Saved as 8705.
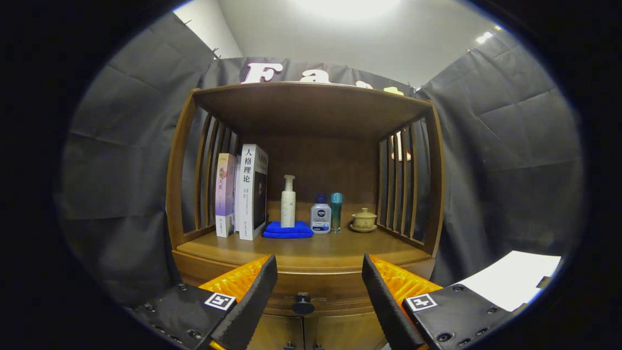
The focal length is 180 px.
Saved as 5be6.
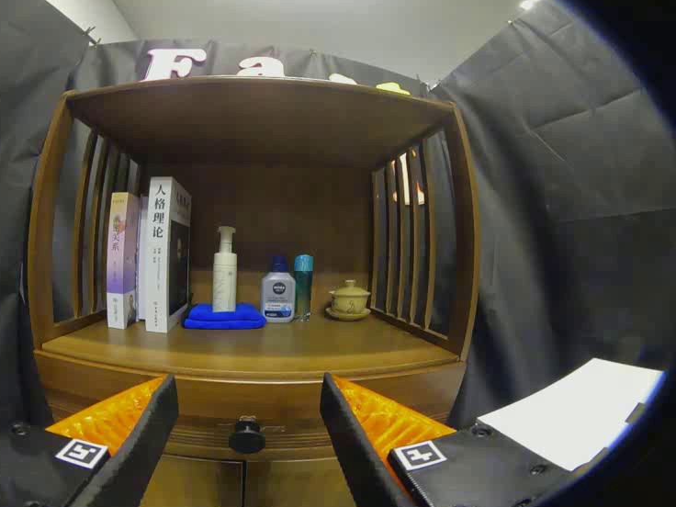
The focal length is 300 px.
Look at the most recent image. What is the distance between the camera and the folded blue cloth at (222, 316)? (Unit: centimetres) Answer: Estimated at 45 cm.
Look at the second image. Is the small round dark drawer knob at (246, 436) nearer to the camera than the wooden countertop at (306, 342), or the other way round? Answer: The small round dark drawer knob is nearer the lens.
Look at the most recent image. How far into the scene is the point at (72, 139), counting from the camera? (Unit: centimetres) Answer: I'd estimate 62 cm.
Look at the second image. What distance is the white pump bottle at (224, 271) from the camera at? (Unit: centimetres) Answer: Close to 51 cm.
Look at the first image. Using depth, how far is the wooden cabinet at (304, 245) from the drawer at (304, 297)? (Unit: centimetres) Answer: Approximately 16 cm.
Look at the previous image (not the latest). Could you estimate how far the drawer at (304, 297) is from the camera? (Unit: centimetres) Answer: Around 24 cm.
